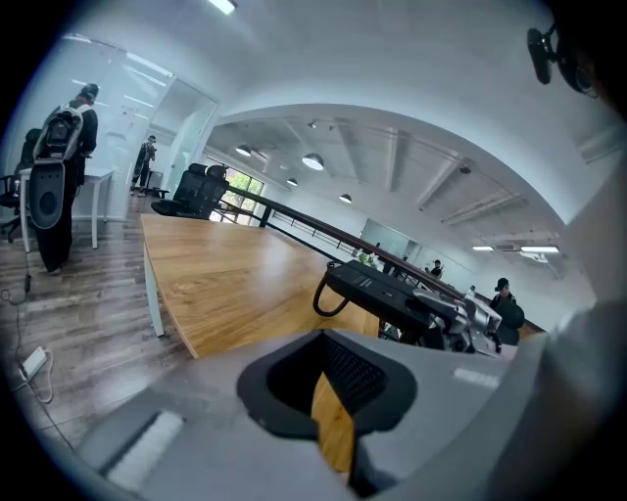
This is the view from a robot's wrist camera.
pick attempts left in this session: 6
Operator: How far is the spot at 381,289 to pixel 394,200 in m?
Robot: roughly 6.03 metres
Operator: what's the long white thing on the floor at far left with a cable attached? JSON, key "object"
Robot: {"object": "power strip"}
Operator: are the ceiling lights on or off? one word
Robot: On
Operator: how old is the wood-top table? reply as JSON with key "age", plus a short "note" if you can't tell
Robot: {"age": null, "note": "can't tell the table's age from a photo"}
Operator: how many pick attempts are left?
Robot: There are 6 pick attempts left.
